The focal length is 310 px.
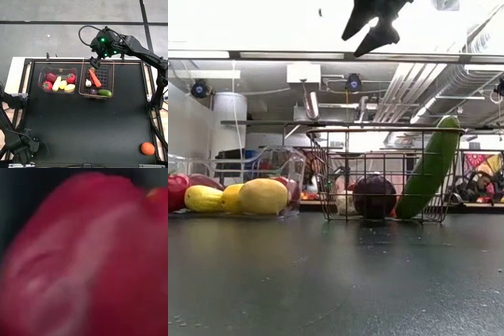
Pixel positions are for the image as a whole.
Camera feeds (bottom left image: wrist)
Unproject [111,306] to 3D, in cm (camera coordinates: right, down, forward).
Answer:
(0.8, 1.6, 9.1)

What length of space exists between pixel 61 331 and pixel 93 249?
26 mm

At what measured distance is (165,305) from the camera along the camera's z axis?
96mm

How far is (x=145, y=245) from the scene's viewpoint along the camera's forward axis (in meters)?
0.10

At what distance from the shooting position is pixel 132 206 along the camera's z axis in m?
0.10

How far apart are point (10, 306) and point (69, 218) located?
0.111 feet

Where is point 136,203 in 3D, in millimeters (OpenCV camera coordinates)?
(16, -14, 96)

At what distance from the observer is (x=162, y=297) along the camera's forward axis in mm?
96

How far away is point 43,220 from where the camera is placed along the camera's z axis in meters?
0.10

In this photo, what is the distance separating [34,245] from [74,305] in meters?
0.02

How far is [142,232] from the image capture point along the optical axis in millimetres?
95

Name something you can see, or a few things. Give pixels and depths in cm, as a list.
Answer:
- red apple [104, 304]: 9.0 cm

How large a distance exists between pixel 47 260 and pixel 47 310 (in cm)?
1.6

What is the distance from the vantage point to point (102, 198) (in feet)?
0.32

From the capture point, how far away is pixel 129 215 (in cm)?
9.5
